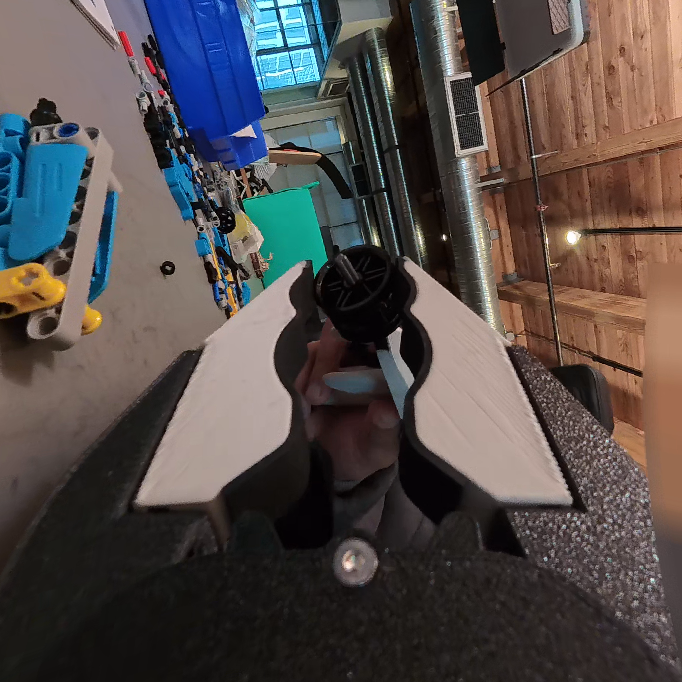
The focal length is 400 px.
- the point at (x=609, y=312) distance from the point at (x=558, y=142) (centimeters): 158.7
- closest to lens, the point at (x=605, y=368) or the point at (x=67, y=414): point at (x=67, y=414)
- the point at (x=609, y=312) depth estimate (centimeters): 297.3
- proximity winner the point at (x=455, y=365) vs the point at (x=141, y=264): point at (x=455, y=365)
- the point at (x=507, y=440) depth value (centimeters): 7.3
- the point at (x=558, y=142) depth (centimeters): 331.5
- true distance the point at (x=455, y=365) to the point at (x=605, y=368) (centimeters): 429.6
